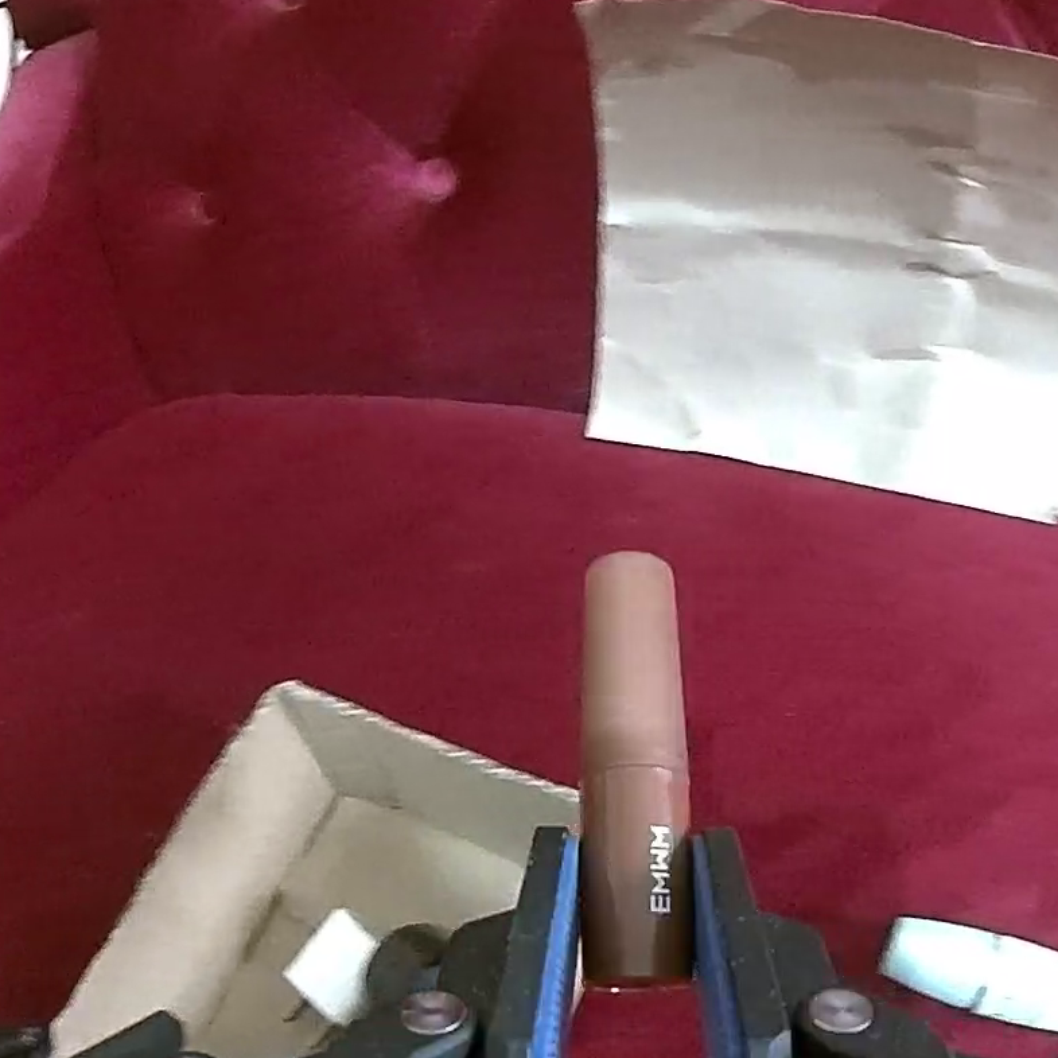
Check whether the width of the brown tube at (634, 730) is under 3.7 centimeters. yes
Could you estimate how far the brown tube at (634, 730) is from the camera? I'd say 12.9 centimeters.
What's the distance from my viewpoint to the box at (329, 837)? Its depth is about 28.8 centimeters.
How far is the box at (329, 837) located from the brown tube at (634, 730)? Around 20.5 centimeters.
